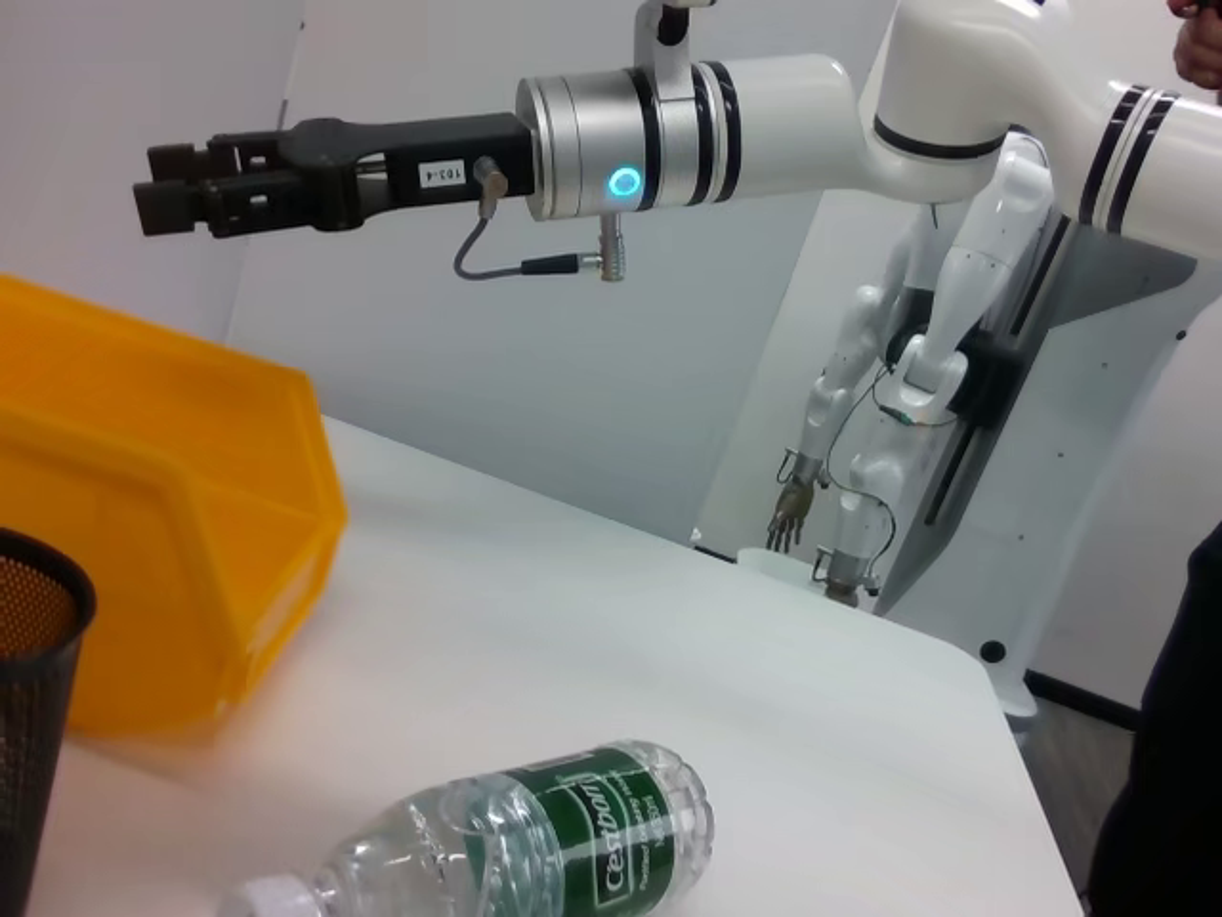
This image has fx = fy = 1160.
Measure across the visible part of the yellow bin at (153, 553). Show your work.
Real size ≈ 17.3 cm
Edges: (173, 331), (173, 747)
Size in the image = 747 - 331 = 416 px
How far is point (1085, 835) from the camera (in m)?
2.254
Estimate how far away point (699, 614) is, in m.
0.718
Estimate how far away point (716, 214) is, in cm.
83.2
